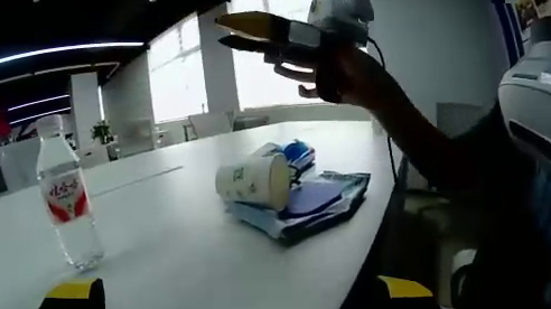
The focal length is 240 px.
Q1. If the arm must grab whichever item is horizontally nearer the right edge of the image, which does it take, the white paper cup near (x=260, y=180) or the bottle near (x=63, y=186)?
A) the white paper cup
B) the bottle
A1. A

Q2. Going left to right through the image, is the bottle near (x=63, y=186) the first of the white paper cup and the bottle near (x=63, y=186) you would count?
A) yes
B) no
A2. A

